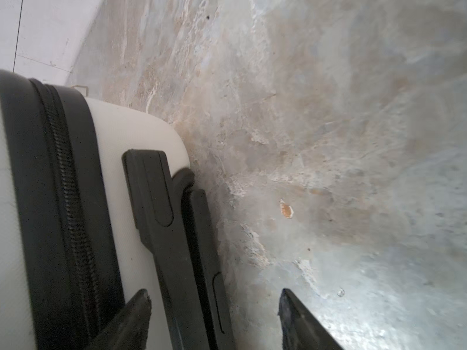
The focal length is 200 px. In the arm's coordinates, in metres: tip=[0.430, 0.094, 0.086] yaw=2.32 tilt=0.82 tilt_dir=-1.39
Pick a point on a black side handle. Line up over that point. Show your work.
Black side handle: pixel (176, 242)
Where the gripper would land: (269, 256)
Error right in the image ~ -0.026 m
Error up in the image ~ 0.021 m
Image right, in the arm's axes = (cos(yaw), sin(yaw)) = (cos(2.32), sin(2.32)) = (-0.681, 0.732)
Image up, in the arm's axes = (-sin(yaw), cos(yaw)) = (-0.732, -0.681)
Move = error right * image right + error up * image up = -0.026 * (-0.681, 0.732) + 0.021 * (-0.732, -0.681) = (0.002, -0.033) m
Goal = tip + move = (0.430, 0.094) + (0.002, -0.033) = (0.432, 0.061) m
Distance to move = sqrt(0.002**2 + (-0.033)**2) = 0.033 m
Lined up to begin with (within 0.02 m)? 0.033 >= 0.02, so no
